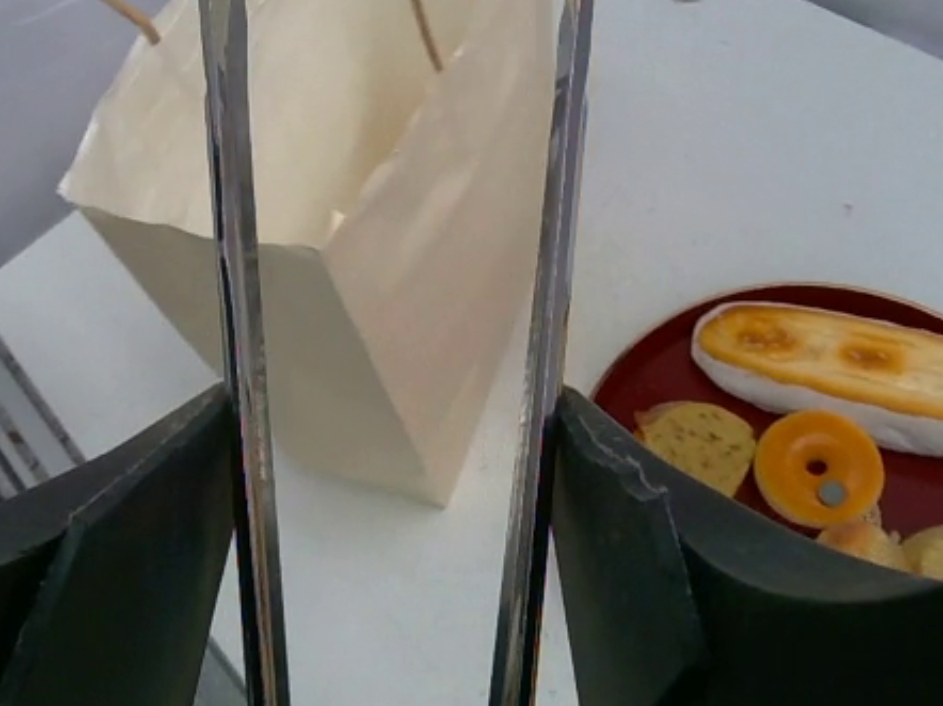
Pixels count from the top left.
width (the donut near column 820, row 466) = 71 millimeters
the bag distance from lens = 328 millimeters
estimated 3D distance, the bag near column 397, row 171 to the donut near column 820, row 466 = 329 millimeters
